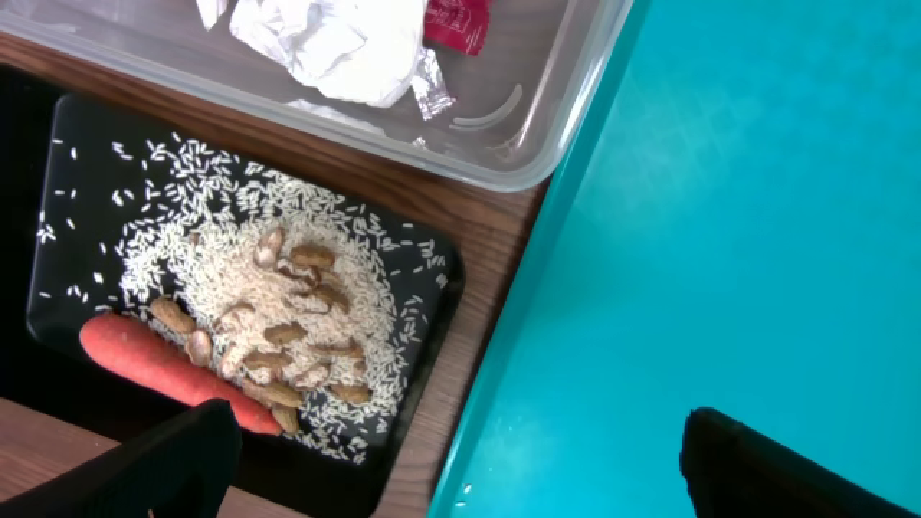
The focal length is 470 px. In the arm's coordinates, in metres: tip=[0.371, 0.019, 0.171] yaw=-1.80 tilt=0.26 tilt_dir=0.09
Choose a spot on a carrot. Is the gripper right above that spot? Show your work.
Carrot: pixel (123, 346)
Spot straight below the gripper: (486, 256)
Offset right in the image ≈ -0.217 m
Offset up in the image ≈ -0.057 m
Image right, in the arm's axes = (cos(yaw), sin(yaw)) = (cos(-1.80), sin(-1.80)) = (-0.227, -0.974)
Image up, in the arm's axes = (-sin(yaw), cos(yaw)) = (0.974, -0.227)
Move = offset right · image right + offset up · image up = -0.217 · (-0.227, -0.974) + (-0.057) · (0.974, -0.227) = (-0.006, 0.224) m
New position = tip + move = (0.371, 0.019) + (-0.006, 0.224) = (0.365, 0.243) m
Distance to move = √((-0.006)² + 0.224²) = 0.224 m
Lined up (within 0.02 m)? 0.224 ≥ 0.02, so no
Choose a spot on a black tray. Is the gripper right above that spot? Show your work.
Black tray: pixel (324, 487)
Spot straight below the gripper: (486, 256)
Offset right in the image ≈ -0.099 m
Offset up in the image ≈ -0.148 m
Image right, in the arm's axes = (cos(yaw), sin(yaw)) = (cos(-1.80), sin(-1.80)) = (-0.227, -0.974)
Image up, in the arm's axes = (-sin(yaw), cos(yaw)) = (0.974, -0.227)
Move = offset right · image right + offset up · image up = -0.099 · (-0.227, -0.974) + (-0.148) · (0.974, -0.227) = (-0.122, 0.130) m
New position = tip + move = (0.371, 0.019) + (-0.122, 0.130) = (0.249, 0.149) m
Distance to move = √((-0.122)² + 0.130²) = 0.178 m
Lined up (within 0.02 m)? 0.178 ≥ 0.02, so no
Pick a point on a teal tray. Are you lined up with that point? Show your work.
Teal tray: pixel (717, 285)
Spot straight below the gripper: (486, 256)
Offset right in the image ≈ 0.129 m
Offset up in the image ≈ -0.012 m
Image right, in the arm's axes = (cos(yaw), sin(yaw)) = (cos(-1.80), sin(-1.80)) = (-0.227, -0.974)
Image up, in the arm's axes = (-sin(yaw), cos(yaw)) = (0.974, -0.227)
Move = offset right · image right + offset up · image up = 0.129 · (-0.227, -0.974) + (-0.012) · (0.974, -0.227) = (-0.041, -0.123) m
New position = tip + move = (0.371, 0.019) + (-0.041, -0.123) = (0.330, -0.104) m
Distance to move = √((-0.041)² + (-0.123)²) = 0.130 m
Lined up (within 0.02 m)? 0.130 ≥ 0.02, so no
